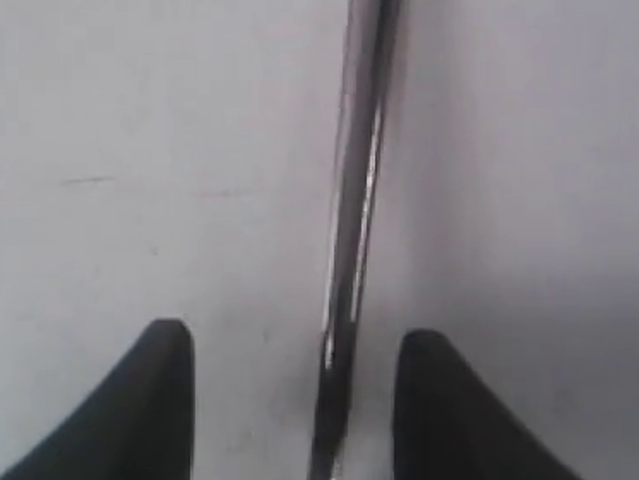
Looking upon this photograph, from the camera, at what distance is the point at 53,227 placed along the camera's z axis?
0.145 meters

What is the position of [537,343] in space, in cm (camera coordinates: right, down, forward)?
(3.7, 1.7, 14.5)

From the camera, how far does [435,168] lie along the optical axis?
0.481 feet

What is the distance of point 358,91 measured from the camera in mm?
147

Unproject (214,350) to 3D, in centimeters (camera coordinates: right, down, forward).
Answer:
(-1.8, 1.9, 14.4)

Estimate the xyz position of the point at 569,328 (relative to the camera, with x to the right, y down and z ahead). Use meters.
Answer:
(0.042, 0.015, 0.145)

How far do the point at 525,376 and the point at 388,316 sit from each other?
2.5cm

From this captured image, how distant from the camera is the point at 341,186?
0.478ft

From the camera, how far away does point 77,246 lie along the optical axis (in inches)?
5.69

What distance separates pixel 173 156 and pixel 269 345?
0.037 meters

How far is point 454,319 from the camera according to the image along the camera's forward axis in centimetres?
14.5

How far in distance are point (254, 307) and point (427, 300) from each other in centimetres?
3.0

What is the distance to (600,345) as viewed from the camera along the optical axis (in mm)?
145

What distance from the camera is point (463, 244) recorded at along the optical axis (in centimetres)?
14.6

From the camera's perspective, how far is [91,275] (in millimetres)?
144

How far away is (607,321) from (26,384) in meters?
0.099

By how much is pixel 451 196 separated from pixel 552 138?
0.020 m

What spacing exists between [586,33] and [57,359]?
0.353 ft
